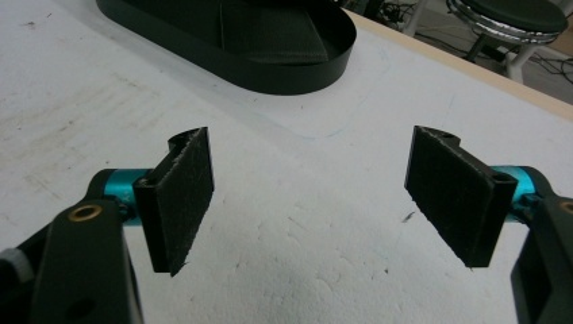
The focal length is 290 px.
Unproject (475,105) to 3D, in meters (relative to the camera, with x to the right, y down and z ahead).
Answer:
(0.185, -0.055, 0.285)

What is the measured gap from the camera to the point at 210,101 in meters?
0.241

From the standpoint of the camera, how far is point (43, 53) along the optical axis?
25.1 cm

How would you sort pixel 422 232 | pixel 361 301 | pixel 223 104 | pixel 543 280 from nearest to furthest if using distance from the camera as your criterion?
pixel 543 280
pixel 361 301
pixel 422 232
pixel 223 104

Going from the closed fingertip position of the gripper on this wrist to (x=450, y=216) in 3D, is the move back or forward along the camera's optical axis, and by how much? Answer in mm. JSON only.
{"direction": "back", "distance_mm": 25}

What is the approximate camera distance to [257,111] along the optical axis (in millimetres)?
240

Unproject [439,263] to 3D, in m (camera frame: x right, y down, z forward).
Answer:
(0.094, 0.063, 0.178)

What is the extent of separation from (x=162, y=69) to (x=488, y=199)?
26.1cm

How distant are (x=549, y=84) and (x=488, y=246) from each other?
6.714ft

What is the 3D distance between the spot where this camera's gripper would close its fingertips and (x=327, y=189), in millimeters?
92

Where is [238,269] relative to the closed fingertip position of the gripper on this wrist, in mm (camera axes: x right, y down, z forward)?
(-35, 53, 49)

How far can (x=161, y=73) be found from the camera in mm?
255

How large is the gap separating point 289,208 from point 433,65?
24.9cm

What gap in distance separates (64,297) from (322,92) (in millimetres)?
246

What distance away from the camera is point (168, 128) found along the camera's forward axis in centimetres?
21.7

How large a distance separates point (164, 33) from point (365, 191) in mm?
222

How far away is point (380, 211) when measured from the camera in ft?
0.644

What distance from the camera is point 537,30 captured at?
762 millimetres

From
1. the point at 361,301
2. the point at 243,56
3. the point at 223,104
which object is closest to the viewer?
the point at 361,301

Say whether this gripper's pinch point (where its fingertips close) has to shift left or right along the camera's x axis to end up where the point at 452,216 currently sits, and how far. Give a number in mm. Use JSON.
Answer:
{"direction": "right", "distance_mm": 40}

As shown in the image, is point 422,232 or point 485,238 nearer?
point 485,238

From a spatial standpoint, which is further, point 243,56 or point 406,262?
point 243,56

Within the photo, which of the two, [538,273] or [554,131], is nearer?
[538,273]

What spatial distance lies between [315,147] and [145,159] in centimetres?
12.1

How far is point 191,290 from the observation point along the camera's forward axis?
0.497ft

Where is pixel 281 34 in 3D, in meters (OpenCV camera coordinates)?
(-0.004, -0.126, 0.289)

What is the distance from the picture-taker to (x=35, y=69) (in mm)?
237
